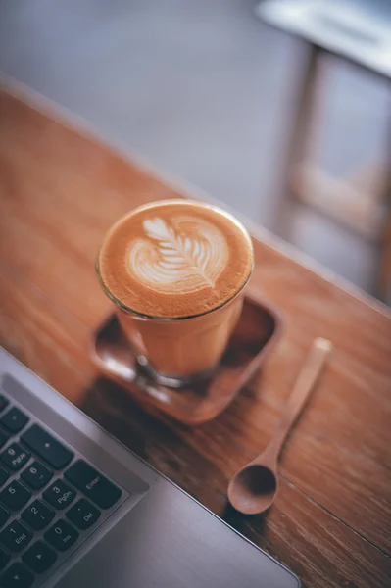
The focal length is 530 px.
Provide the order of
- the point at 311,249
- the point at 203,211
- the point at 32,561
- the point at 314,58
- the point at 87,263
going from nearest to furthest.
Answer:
the point at 32,561 → the point at 203,211 → the point at 87,263 → the point at 314,58 → the point at 311,249

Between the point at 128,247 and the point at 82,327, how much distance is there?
0.14m

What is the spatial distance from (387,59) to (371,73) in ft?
0.18

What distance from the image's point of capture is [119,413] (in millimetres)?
512

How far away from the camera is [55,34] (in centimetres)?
211

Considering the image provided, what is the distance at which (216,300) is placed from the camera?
44 cm

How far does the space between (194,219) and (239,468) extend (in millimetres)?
230

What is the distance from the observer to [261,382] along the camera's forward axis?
0.53 metres

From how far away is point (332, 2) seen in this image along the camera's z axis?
47.4 inches

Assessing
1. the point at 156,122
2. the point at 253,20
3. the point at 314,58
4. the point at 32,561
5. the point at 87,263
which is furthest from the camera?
the point at 253,20

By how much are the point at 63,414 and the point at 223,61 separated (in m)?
1.82

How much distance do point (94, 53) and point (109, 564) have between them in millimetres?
1998

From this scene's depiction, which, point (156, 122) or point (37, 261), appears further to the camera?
point (156, 122)

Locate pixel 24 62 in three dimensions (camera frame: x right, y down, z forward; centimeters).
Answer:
(-64, -87, 199)

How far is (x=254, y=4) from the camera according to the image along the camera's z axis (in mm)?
2215

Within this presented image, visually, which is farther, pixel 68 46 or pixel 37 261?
pixel 68 46

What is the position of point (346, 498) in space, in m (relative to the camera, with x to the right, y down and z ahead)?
(0.13, 0.18, 0.46)

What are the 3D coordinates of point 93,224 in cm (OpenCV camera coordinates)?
(-12, -8, 65)

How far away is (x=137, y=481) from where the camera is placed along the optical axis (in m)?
0.45

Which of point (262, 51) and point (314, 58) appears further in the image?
point (262, 51)

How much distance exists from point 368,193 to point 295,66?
752 mm

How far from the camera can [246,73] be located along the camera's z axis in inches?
77.4

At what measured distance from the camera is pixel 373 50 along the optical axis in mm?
1071
